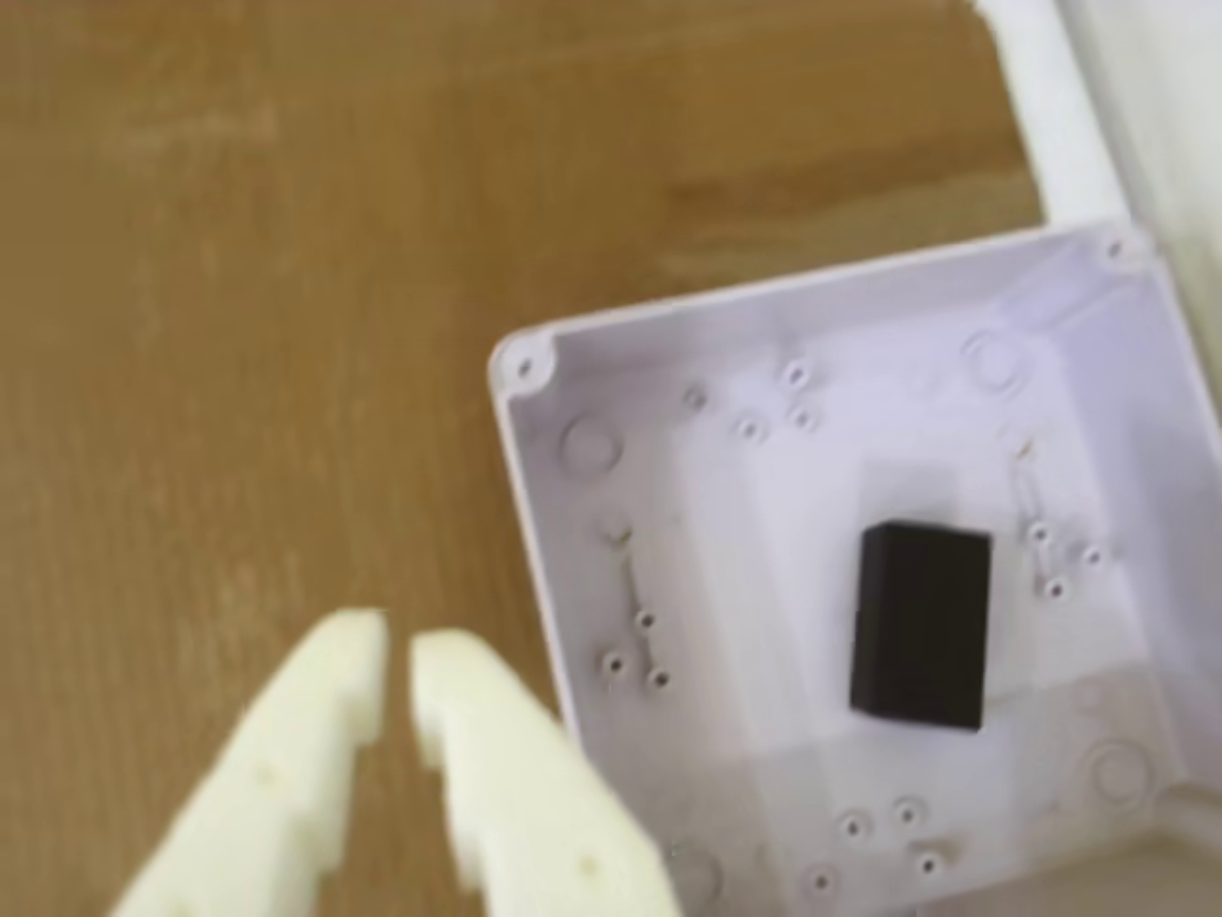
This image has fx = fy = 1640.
Tell me if the black rectangular block would slide into a 0.4 inches opening without touching the sides.
Options: No | Yes
Answer:
No
Please tell me the depth of the black rectangular block as seen from the camera.
Options: 5 inches | 7 inches | 17 inches | 11 inches
Answer:
11 inches
